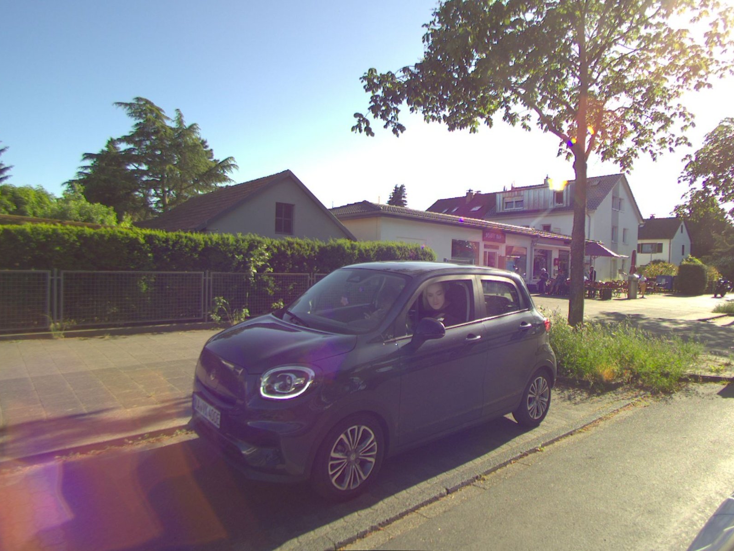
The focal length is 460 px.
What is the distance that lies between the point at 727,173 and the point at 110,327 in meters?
23.5

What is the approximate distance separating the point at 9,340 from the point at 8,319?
679 mm

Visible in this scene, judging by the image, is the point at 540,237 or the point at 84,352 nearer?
the point at 84,352

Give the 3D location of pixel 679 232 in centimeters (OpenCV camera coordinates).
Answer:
(3970, -523, 5687)

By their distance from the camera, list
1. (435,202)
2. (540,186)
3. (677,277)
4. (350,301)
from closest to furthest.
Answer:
(350,301) → (677,277) → (540,186) → (435,202)

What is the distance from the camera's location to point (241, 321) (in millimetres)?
3811

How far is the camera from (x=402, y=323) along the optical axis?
4.47 m

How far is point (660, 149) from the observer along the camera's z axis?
966 cm

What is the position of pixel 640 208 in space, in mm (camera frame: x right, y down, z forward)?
(26053, -6111, 42685)

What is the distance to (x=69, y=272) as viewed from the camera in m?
8.04

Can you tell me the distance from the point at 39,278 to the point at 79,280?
594 mm

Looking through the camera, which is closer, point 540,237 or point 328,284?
point 328,284

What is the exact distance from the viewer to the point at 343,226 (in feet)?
56.8

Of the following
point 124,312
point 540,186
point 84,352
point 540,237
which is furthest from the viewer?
point 540,186

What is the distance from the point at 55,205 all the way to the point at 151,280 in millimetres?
18177

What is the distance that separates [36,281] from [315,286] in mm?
5998

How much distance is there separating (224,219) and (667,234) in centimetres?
5952

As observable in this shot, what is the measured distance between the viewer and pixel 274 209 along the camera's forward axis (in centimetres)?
1901

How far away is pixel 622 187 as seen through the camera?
40139 millimetres

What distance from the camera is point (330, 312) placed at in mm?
4487

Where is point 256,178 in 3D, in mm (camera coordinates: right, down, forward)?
(-4192, -3551, 17365)

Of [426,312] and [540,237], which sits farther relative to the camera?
[540,237]

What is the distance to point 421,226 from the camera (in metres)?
20.4
